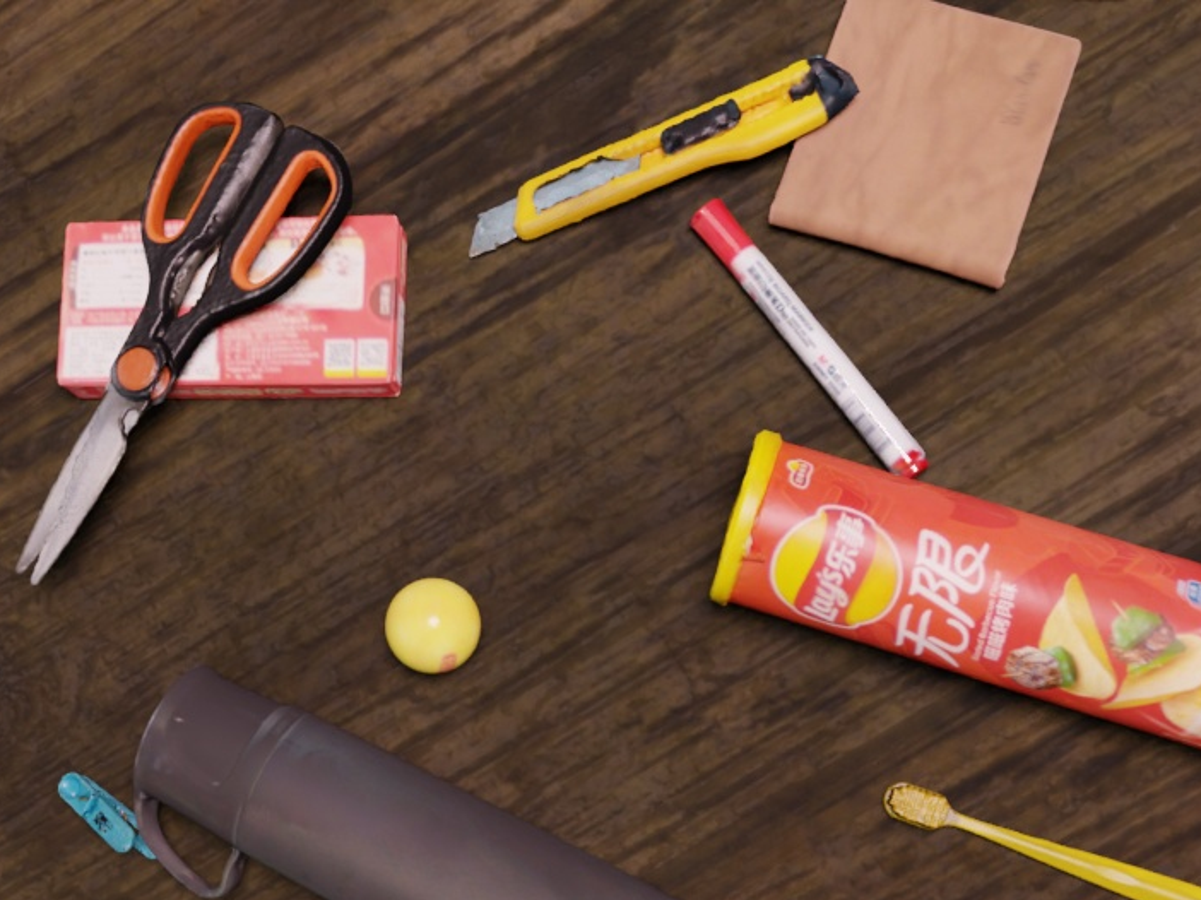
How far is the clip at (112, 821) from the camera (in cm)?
68.2
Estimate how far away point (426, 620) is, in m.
0.64
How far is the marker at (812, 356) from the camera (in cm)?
66.0
